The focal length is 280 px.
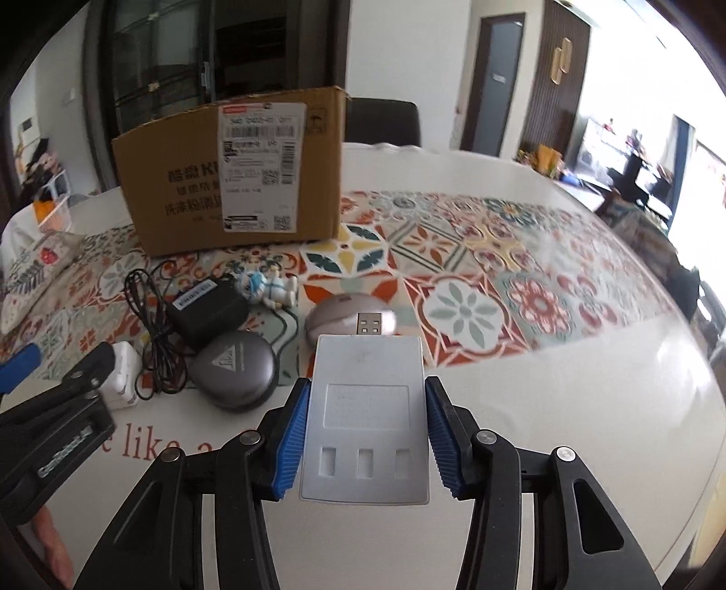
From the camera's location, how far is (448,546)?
0.361ft

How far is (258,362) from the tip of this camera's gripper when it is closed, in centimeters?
7.0

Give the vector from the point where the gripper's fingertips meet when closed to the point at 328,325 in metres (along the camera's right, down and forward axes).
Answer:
(-0.025, -0.028, 0.047)

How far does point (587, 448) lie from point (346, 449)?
0.621 feet

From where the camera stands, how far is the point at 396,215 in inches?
13.14

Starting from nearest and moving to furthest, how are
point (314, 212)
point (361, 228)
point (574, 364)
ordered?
point (574, 364), point (314, 212), point (361, 228)

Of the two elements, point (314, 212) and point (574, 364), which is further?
point (314, 212)

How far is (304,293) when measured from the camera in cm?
23.1

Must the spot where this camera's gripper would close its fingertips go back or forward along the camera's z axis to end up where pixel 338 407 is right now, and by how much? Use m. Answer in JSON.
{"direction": "back", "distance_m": 0.024}

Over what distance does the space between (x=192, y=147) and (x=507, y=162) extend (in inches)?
30.33

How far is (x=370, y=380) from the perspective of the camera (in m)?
0.113

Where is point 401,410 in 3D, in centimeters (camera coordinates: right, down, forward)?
(1.4, 3.8, 10.4)

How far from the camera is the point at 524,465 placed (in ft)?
0.209

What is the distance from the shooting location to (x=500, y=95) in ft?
8.244

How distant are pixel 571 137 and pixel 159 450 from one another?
3452 mm

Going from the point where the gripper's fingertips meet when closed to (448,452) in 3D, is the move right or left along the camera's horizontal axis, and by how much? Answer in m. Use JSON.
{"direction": "right", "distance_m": 0.024}

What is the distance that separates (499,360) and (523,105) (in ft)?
9.420

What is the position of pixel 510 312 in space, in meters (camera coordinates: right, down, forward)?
(0.131, -0.001, 0.232)

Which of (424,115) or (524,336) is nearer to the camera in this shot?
(524,336)

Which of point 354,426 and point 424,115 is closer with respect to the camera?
point 354,426

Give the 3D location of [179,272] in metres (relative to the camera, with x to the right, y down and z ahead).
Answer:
(-0.195, -0.042, 0.242)

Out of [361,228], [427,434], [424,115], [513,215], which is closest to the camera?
[427,434]

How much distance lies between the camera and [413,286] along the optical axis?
0.806 feet

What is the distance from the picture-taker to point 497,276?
10.49 inches

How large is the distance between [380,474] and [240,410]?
0.110 meters

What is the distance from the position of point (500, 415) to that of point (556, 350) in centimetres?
9.3

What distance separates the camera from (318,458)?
9.2cm
